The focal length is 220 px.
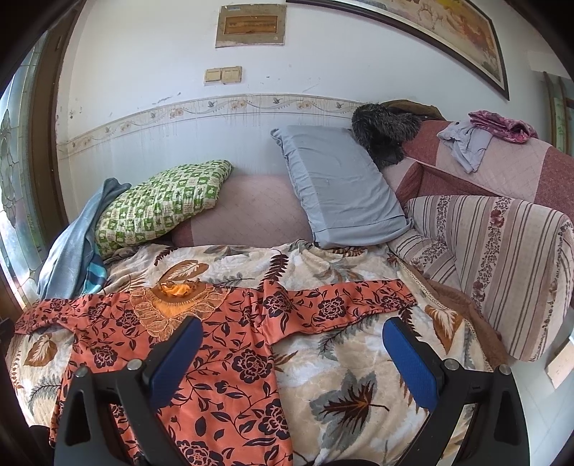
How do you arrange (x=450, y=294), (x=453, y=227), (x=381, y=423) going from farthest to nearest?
(x=453, y=227) → (x=450, y=294) → (x=381, y=423)

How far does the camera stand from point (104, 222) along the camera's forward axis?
0.566 m

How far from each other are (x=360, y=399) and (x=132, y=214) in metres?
0.823

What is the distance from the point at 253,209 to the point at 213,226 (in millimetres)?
154

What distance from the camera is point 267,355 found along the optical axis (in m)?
0.386

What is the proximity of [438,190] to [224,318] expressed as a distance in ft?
2.807

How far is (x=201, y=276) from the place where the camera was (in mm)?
606

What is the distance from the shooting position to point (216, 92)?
2.536ft

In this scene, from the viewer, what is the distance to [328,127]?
86.5 cm

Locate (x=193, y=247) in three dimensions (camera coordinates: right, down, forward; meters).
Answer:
(-0.338, -0.017, 0.717)

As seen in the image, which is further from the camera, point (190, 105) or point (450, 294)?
point (190, 105)

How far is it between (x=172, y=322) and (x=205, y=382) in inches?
7.28

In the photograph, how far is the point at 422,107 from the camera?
2.343 feet

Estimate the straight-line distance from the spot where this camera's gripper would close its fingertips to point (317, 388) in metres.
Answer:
0.264

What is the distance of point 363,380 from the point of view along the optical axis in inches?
13.33

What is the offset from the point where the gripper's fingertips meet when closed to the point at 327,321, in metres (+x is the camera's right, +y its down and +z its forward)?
(0.079, 0.114, 0.334)

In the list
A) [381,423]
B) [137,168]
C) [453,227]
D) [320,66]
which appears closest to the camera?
[381,423]

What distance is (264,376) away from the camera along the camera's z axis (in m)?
0.342

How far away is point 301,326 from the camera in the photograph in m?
0.420

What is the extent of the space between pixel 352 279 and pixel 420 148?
620mm

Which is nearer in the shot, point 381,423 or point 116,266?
point 381,423

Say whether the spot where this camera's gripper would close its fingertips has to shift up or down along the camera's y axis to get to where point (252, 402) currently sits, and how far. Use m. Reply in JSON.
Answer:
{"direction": "down", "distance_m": 0.206}

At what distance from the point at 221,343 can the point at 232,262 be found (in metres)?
0.313

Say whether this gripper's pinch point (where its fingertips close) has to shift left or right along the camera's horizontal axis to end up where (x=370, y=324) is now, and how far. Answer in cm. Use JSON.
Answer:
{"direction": "right", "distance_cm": 18.2}

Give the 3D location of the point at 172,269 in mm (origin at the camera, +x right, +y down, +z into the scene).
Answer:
(-375, 54, 627)

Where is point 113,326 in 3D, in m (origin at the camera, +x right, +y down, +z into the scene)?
(-0.426, 0.177, 0.381)

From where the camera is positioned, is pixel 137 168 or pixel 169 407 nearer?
pixel 169 407
